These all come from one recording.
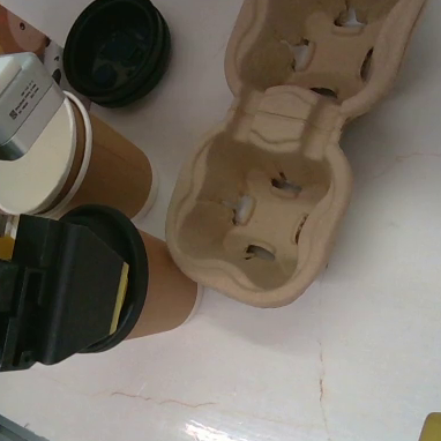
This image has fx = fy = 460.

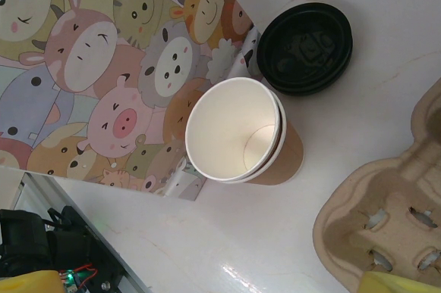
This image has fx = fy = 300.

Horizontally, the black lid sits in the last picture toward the right.
